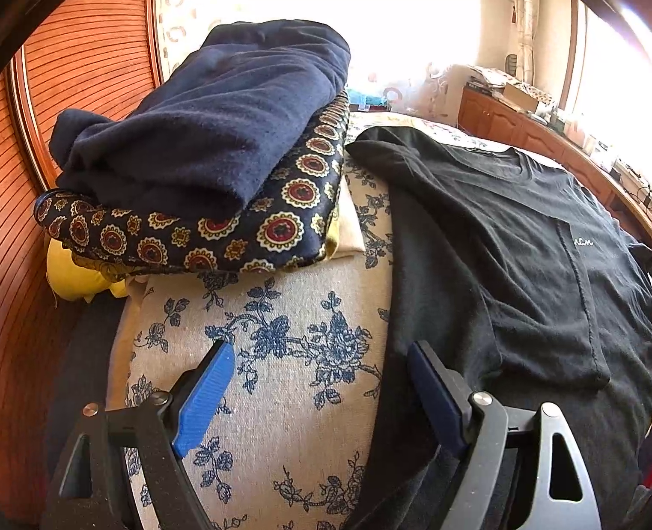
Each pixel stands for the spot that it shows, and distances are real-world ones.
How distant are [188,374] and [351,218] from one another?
4.69 inches

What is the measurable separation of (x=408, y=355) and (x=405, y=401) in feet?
0.07

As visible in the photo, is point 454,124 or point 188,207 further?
point 454,124

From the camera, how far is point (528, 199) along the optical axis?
22.2 cm

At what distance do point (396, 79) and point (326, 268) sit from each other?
79.52 inches

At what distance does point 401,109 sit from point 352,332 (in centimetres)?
206.0

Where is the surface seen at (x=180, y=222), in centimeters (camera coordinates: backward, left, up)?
(-8.2, 5.0, 1.5)

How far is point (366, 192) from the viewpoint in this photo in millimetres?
198

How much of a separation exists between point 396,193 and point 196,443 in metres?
0.19

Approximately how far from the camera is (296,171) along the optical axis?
101 millimetres

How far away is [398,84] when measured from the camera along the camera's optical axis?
1.56 m

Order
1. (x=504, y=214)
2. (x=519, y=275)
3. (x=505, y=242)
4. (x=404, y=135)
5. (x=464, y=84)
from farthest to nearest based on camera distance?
(x=464, y=84), (x=404, y=135), (x=504, y=214), (x=505, y=242), (x=519, y=275)

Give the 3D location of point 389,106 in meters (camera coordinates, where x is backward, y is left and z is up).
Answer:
(-1.569, -0.442, 1.107)

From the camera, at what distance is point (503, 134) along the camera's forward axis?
4.341 feet

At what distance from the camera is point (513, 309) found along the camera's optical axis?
11.9 cm

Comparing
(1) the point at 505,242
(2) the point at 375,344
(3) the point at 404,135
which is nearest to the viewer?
(2) the point at 375,344

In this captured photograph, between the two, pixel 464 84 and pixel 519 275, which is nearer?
pixel 519 275

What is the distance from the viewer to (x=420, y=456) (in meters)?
0.08

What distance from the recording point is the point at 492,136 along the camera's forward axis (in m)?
1.44

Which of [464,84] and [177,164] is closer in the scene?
[177,164]

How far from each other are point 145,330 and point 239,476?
0.09 metres

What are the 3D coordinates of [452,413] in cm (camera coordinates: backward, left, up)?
(-6.5, -3.9, -4.5)

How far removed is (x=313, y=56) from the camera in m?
0.16
